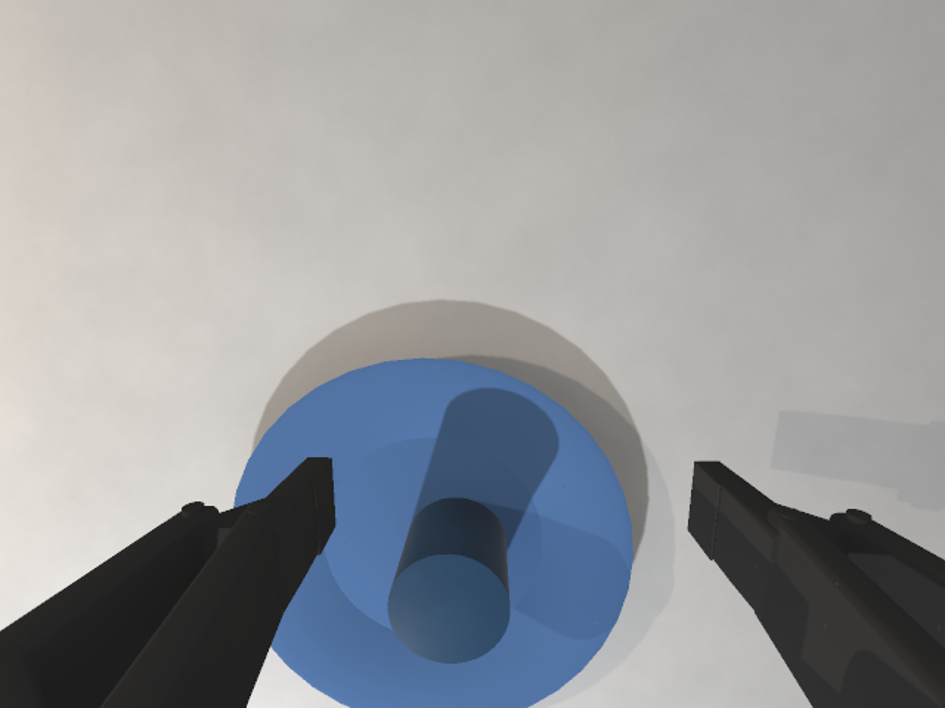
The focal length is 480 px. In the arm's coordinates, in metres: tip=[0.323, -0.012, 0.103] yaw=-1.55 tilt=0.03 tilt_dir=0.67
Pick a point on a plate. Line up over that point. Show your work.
Plate: at (418, 462)
Where the gripper would land: (502, 402)
Gap right in the image: about -0.045 m
Gap up in the image: about -0.037 m
Image right, in the arm's axes = (cos(yaw), sin(yaw)) = (cos(-1.55), sin(-1.55)) = (0.021, -1.000)
Image up, in the arm's axes = (-sin(yaw), cos(yaw)) = (1.000, 0.021)
Move = gap right * image right + gap up * image up = -0.045 * (0.021, -1.000) + (-0.037) * (1.000, 0.021) = (-0.038, 0.044) m
Goal = tip + move = (0.323, -0.012) + (-0.038, 0.044) = (0.285, 0.032) m
Length of the move = sqrt((-0.038)^2 + 0.044^2) = 0.058 m
Lined up to begin with (within 0.02 m)? 0.058 >= 0.02, so no
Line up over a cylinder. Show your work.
Cylinder: at (452, 583)
Where the gripper would land: (502, 402)
Gap right in the image: about -0.022 m
Gap up in the image: about -0.071 m
Image right, in the arm's axes = (cos(yaw), sin(yaw)) = (cos(-1.55), sin(-1.55)) = (0.021, -1.000)
Image up, in the arm's axes = (-sin(yaw), cos(yaw)) = (1.000, 0.021)
Move = gap right * image right + gap up * image up = -0.022 * (0.021, -1.000) + (-0.071) * (1.000, 0.021) = (-0.071, 0.021) m
Goal = tip + move = (0.323, -0.012) + (-0.071, 0.021) = (0.252, 0.009) m
Length of the move = sqrt((-0.071)^2 + 0.021^2) = 0.074 m
Lined up to begin with (within 0.02 m)? 0.074 >= 0.02, so no
